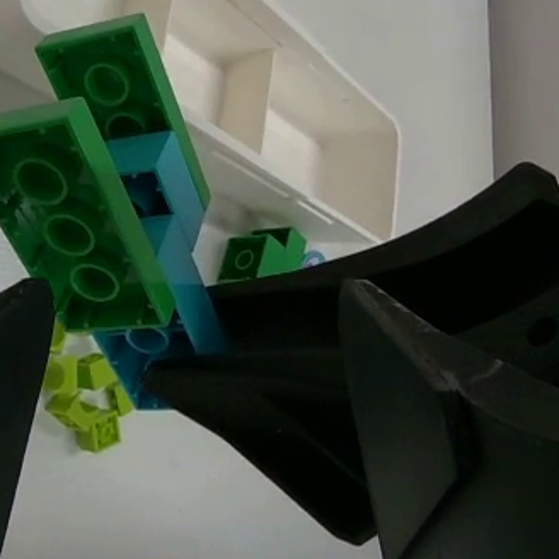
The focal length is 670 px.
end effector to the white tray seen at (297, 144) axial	26.5 cm.
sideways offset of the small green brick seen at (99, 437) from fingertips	5.6 cm left.
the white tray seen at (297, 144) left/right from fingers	5.5 cm right.
